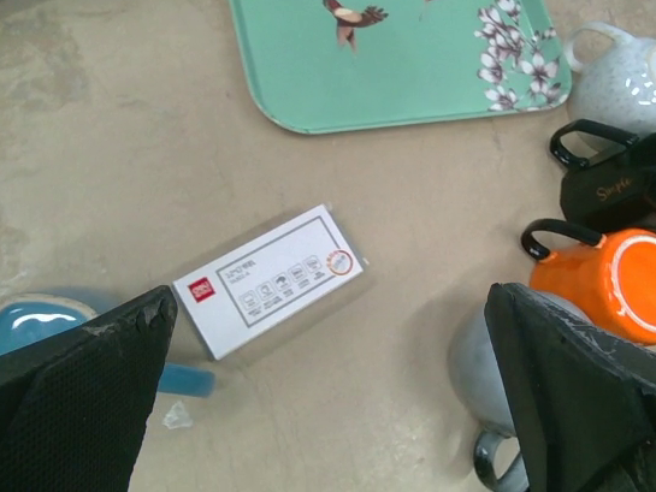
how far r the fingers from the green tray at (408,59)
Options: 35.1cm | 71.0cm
35.1cm

